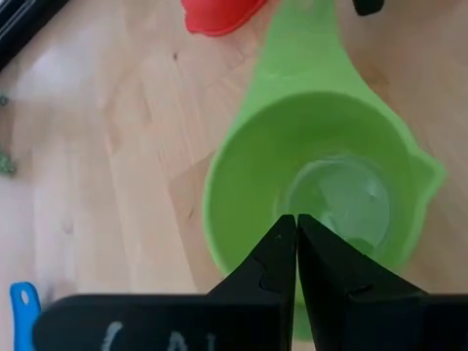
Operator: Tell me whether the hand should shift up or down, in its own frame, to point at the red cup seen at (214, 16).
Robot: up
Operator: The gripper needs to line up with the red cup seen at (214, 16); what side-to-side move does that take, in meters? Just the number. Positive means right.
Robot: -0.045
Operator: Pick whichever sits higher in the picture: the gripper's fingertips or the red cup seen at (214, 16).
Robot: the red cup seen at (214, 16)
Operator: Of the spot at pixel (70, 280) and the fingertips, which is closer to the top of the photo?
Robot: the fingertips
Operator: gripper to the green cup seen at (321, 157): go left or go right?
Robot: right
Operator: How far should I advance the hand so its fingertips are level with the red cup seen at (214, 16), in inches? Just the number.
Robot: 5.0
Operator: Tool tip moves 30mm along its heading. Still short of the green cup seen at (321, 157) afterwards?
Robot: yes
